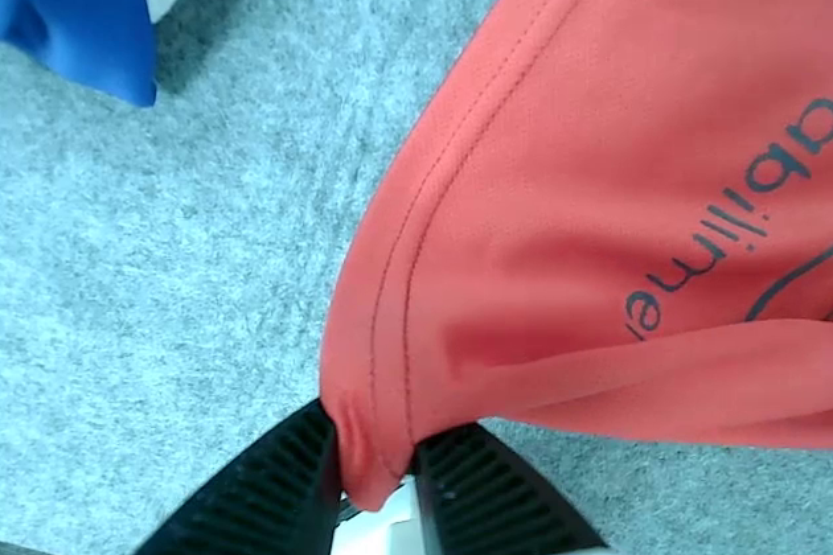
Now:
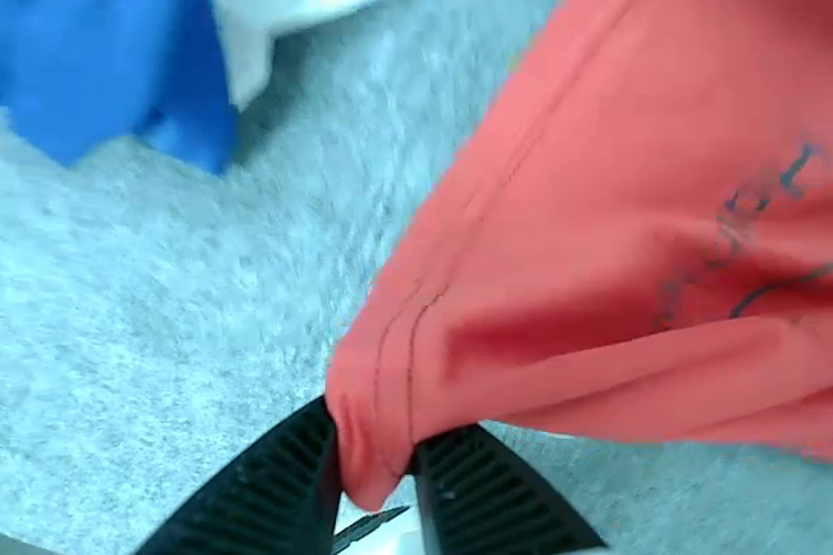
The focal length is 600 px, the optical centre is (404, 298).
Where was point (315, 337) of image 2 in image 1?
[283, 300]
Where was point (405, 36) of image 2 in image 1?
out of view
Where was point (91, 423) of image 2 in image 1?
[29, 407]
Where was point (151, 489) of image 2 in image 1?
[108, 475]
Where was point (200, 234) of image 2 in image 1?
[131, 181]
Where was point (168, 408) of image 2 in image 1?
[116, 387]
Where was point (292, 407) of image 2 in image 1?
[262, 382]
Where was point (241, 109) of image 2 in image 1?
[166, 15]
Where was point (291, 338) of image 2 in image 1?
[254, 303]
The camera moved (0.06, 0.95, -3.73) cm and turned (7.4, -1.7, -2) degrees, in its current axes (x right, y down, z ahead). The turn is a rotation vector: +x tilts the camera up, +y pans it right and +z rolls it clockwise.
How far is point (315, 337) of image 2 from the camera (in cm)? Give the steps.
In image 1: (283, 300)
Lens distortion: small
Without the rotation = (283, 300) rotated by (-7.4, 1.7, 2) degrees = (299, 374)
Parallax in y = 374 − 337 = 37 px
Pixels from centre = 374 − 298 = 76 px
Depth = (focal length × move down − pixels from centre × move ahead) / parallax = (600 × 0.95 − 76 × (-3.73)) / 37 = (570 − (-283.48)) / 37 = 853.48 / 37 = 23.1 cm
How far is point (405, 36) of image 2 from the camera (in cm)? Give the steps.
In image 1: out of view, so can't triangulate
Depth ≈ 19.5 cm
